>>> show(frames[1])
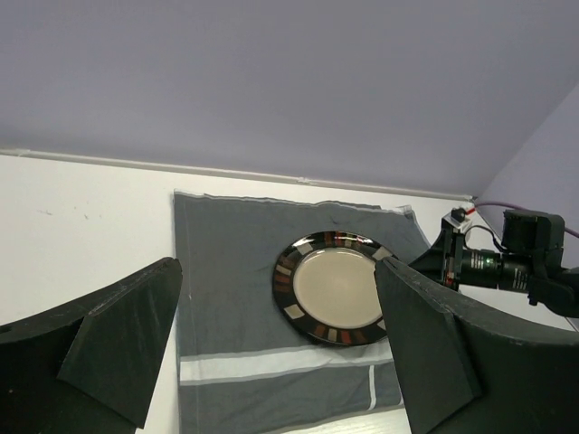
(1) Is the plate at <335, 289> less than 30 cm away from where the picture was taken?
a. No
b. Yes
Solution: a
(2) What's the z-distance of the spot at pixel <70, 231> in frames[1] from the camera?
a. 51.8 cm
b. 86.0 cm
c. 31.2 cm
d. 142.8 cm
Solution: a
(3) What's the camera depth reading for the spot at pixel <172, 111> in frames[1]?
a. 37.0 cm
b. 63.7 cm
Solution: b
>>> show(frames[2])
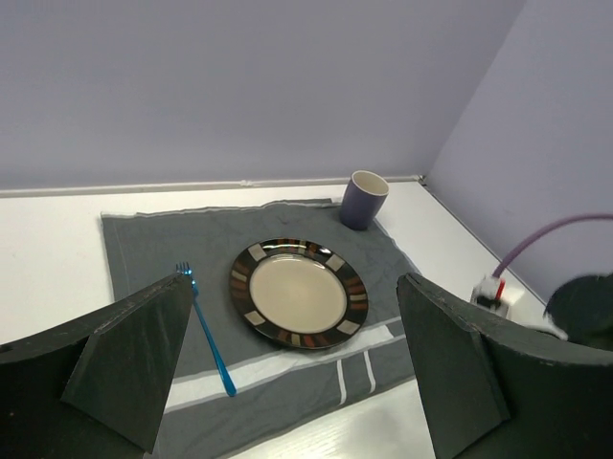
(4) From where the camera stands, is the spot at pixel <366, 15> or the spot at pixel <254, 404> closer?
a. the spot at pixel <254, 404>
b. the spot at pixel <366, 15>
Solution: a
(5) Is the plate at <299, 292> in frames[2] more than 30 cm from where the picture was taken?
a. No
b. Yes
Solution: b
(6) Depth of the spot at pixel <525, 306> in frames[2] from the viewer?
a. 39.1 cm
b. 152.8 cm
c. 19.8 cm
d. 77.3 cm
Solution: a
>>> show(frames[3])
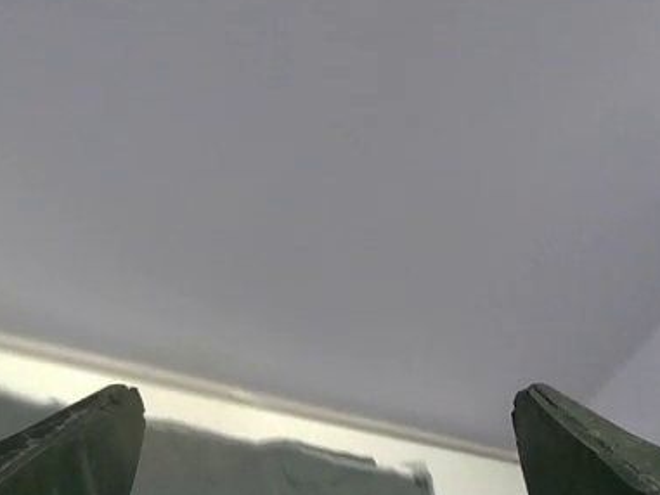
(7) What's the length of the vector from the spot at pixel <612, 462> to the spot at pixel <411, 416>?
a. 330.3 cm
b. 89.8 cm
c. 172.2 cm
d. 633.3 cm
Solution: b
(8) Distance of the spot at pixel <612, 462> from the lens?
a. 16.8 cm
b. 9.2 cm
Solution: b
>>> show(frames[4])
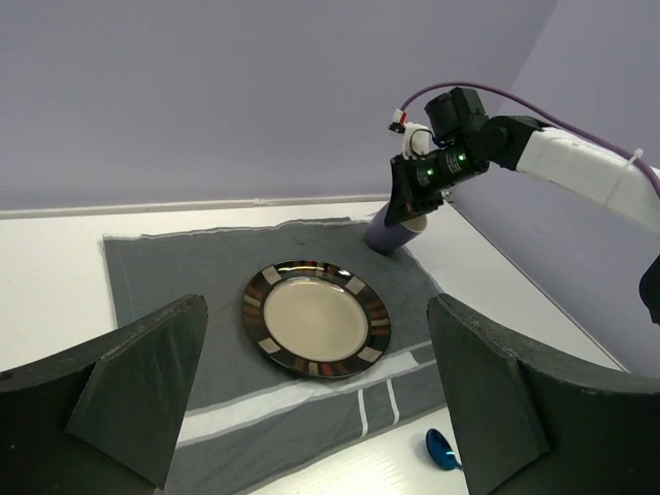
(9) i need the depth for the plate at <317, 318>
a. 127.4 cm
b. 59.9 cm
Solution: b
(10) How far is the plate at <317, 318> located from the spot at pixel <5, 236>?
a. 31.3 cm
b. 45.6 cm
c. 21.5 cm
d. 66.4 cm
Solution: b
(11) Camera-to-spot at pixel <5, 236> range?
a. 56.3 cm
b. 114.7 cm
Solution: a
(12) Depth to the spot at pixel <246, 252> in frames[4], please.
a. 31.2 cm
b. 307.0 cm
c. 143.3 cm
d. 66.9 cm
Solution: d
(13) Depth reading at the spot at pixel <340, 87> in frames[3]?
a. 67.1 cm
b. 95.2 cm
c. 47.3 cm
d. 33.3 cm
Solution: a
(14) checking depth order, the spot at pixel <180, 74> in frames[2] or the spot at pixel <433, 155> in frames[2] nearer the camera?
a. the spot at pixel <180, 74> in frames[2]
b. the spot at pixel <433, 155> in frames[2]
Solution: a
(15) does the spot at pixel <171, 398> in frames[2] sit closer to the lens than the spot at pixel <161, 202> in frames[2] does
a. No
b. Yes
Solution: b
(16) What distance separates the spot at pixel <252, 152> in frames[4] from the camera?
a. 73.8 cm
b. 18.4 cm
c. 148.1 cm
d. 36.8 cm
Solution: a
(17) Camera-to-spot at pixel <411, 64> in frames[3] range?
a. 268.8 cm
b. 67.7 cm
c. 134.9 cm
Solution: b
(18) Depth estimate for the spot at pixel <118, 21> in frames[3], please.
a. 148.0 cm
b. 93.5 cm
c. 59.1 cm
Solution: c
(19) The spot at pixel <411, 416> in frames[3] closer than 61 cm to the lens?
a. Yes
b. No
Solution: b
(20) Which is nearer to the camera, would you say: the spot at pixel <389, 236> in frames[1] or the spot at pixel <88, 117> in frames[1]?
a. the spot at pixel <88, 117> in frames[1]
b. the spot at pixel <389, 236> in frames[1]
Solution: a
